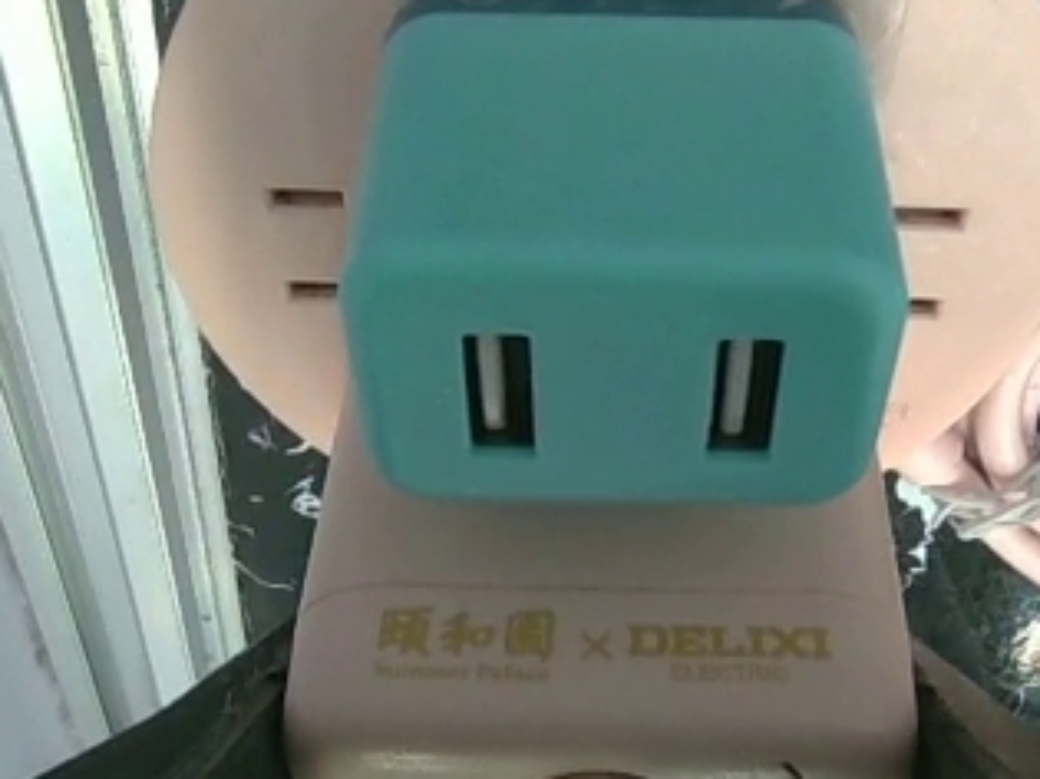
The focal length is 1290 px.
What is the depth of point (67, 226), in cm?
19.5
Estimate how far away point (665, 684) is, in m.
0.108
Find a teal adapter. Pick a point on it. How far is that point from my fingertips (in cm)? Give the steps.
Where the fingertips would meet: pixel (609, 648), depth ~ 14.9 cm
Teal adapter: pixel (625, 278), depth ~ 9.2 cm
Ahead = object depth - fingertip depth = 9.2 - 14.9 = -5.7 cm
Right of the fingertips ~ 0.2 cm
Down from the fingertips ~ -3.4 cm
Total distance = sqrt(ahead**2 + right**2 + down**2) = sqrt((-5.7)**2 + 0.2**2 + (-3.4)**2) = 6.6 cm
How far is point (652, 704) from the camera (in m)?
0.107
